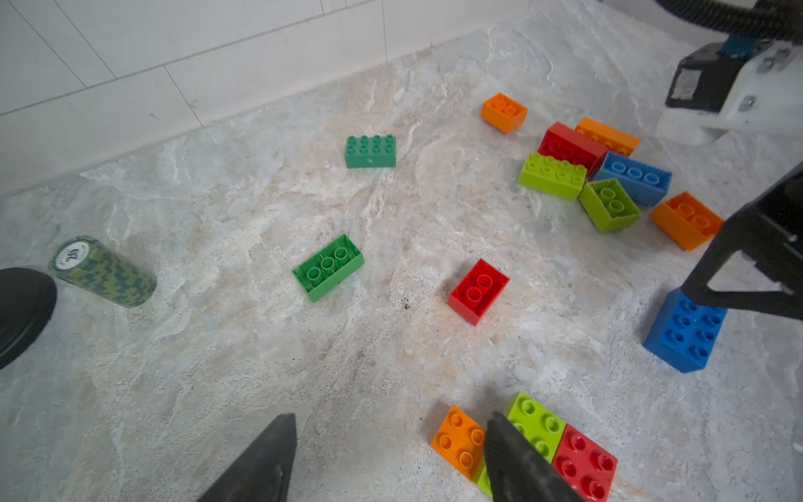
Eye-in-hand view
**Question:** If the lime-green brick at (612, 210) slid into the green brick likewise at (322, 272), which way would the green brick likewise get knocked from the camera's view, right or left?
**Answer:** Left.

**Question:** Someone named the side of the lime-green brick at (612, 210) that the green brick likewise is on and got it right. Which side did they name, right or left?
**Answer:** Left.

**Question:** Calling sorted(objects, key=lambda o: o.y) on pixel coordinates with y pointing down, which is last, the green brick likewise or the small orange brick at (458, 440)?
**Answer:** The small orange brick.

